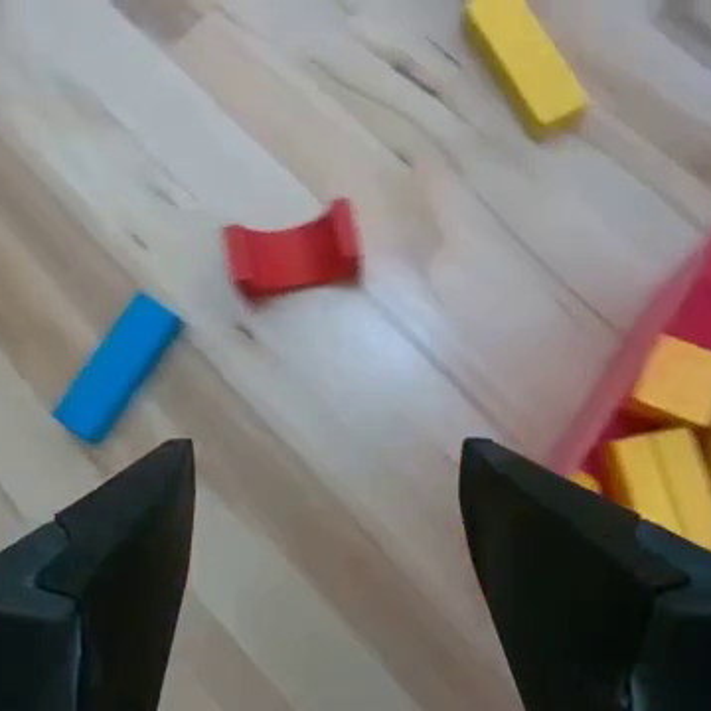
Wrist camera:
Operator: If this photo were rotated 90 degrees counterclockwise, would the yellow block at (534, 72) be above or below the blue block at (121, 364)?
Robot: Above.
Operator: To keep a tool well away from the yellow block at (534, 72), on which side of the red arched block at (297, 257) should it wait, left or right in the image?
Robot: Left.
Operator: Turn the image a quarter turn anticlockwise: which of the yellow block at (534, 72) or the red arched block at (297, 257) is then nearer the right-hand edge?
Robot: The red arched block.
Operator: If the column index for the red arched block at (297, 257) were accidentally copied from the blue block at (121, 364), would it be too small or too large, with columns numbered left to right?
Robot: Too small.
